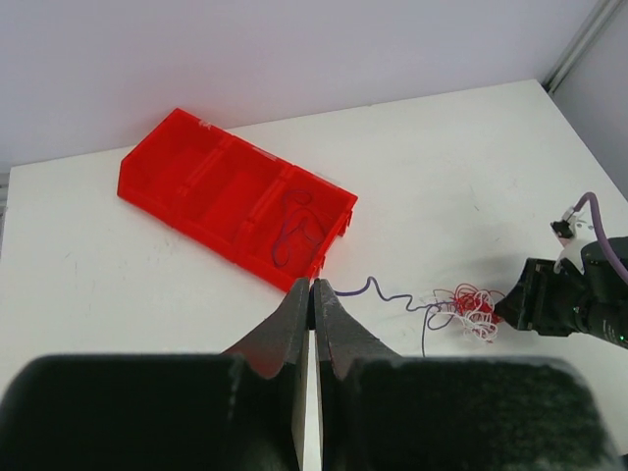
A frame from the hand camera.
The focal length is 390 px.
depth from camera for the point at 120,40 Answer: 551 millimeters
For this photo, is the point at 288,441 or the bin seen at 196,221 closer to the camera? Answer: the point at 288,441
